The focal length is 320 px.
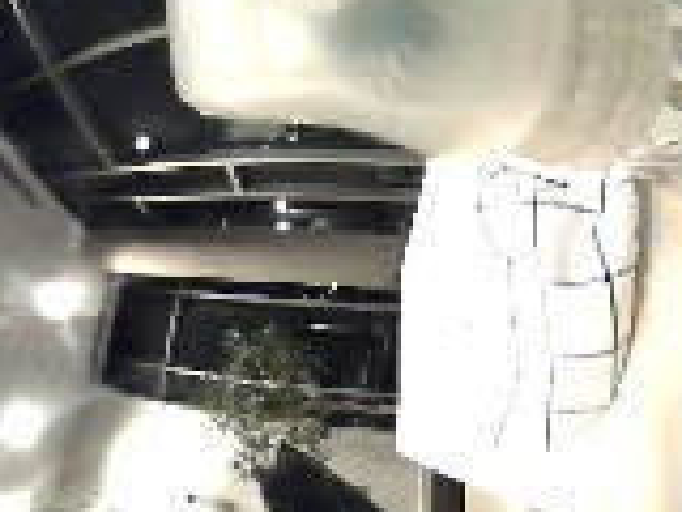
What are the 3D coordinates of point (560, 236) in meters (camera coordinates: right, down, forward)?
(0.156, -0.015, 0.206)

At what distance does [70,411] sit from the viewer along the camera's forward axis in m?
2.599

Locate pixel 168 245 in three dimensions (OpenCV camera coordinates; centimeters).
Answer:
(-159.7, -11.1, 279.8)

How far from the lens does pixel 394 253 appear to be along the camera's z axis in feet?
8.815

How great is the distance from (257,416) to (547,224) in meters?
2.519

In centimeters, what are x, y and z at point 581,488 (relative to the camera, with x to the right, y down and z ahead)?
(21.3, 20.0, 20.0)

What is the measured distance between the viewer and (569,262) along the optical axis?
20.1 centimetres

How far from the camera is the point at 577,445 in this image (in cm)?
22.3

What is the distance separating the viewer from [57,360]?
254.1 cm

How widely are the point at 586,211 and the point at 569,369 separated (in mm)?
118

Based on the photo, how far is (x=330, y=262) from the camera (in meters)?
2.713

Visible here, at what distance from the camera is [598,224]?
0.190 meters

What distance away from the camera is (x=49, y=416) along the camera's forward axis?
90.60 inches

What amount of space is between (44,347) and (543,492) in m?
3.839

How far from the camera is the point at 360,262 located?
2.697 meters
